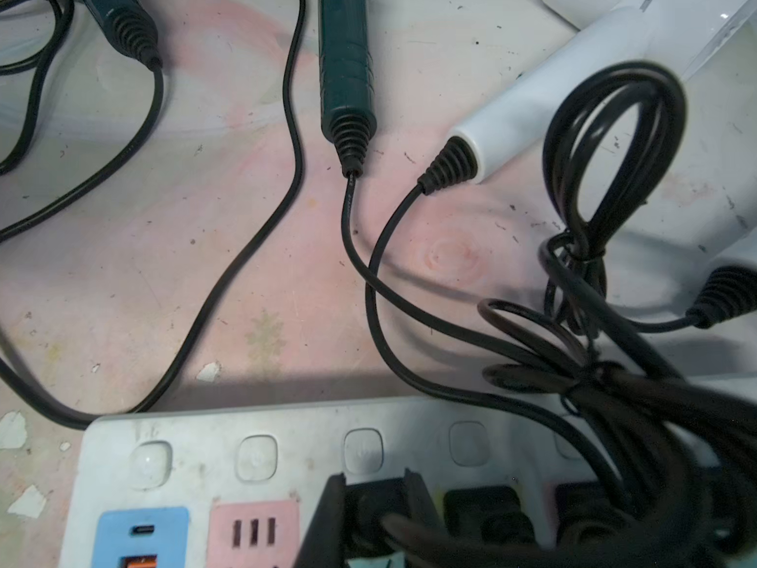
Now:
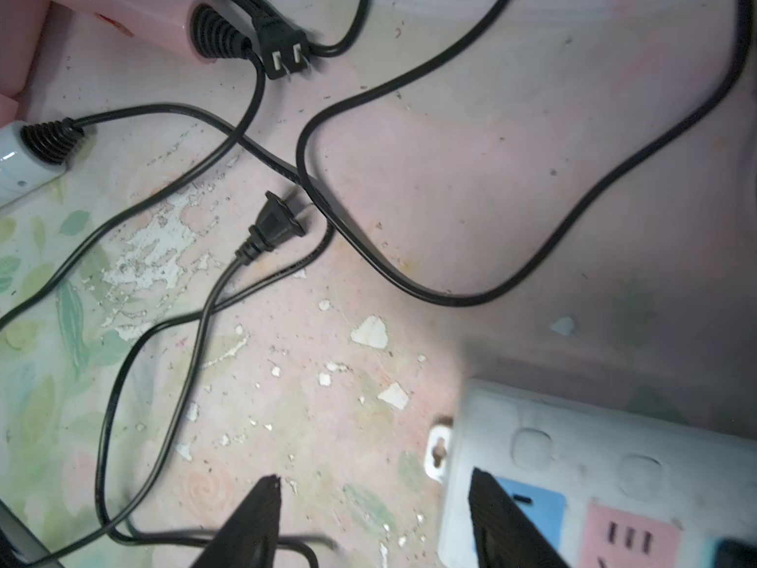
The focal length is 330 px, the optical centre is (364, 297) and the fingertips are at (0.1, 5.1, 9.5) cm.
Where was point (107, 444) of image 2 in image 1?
out of view
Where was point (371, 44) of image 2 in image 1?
[37, 163]
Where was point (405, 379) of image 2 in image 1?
[43, 478]
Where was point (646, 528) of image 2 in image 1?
[268, 513]
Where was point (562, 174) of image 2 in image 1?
[200, 242]
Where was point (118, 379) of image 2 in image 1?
out of view
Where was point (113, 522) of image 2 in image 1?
out of view
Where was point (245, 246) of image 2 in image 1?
out of view
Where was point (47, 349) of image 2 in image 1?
out of view
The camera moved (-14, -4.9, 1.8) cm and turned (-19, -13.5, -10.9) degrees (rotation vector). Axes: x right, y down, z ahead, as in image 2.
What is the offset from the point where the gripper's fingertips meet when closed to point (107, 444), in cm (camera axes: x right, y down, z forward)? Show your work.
In image 1: out of view, so can't triangulate
Depth ≈ 19.7 cm
Right of the camera ≈ -15.4 cm
Down from the camera ≈ 8.2 cm
Offset = (right, down, depth) - fingertips = (-15.4, 8.2, 19.7) - (0.1, 5.1, 9.5) = (-15.5, 3.1, 10.2) cm
Between the fingers? no
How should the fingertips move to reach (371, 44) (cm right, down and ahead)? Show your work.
In image 1: (37, 163)
Lens distortion: small
Without the rotation = (37, 163) rotated by (19, 13.5, 10.9) degrees = (151, -6)
Parallax in x = 151 - 371 = -220 px
Pixels from centre = 151 - 364 = -213 px
Depth = (focal length · move right - pixels from centre · move ahead) / parallax = (330 · (-14) - (-213) · 1.8) / (-220) = (-4620 - (-383.4)) / (-220) = -4236.6 / (-220) = 19.3 cm
Right of the camera ≈ 0.4 cm
Down from the camera ≈ -13.8 cm
Offset = (right, down, depth) - fingertips = (0.4, -13.8, 19.3) - (0.1, 5.1, 9.5) = (0.3, -18.9, 9.8) cm
Between the fingers? no
